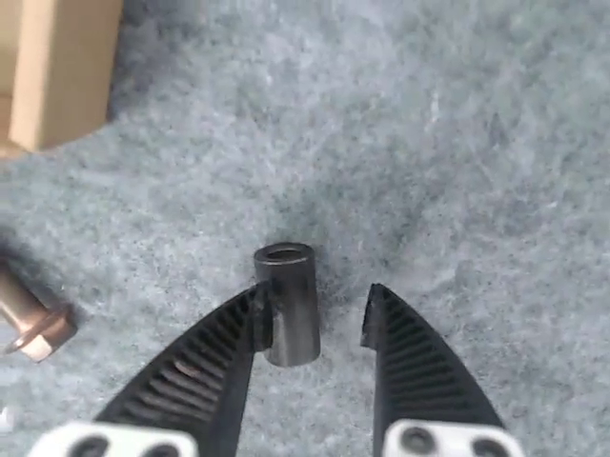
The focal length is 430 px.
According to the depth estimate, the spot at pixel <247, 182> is 5 inches from the camera.
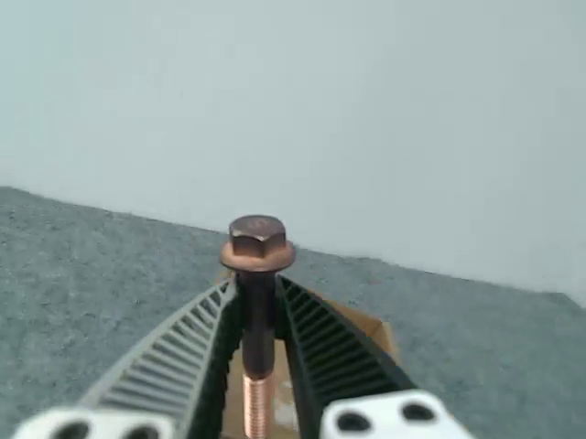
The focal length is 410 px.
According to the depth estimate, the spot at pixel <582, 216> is 25 inches from the camera.
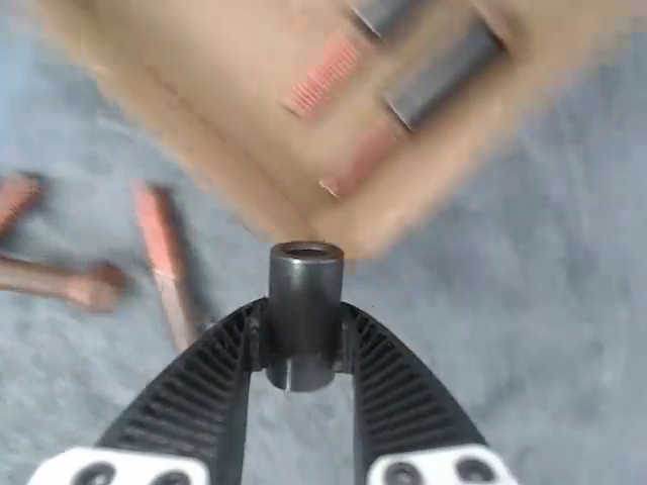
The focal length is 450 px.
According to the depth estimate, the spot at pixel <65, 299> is 6 inches from the camera.
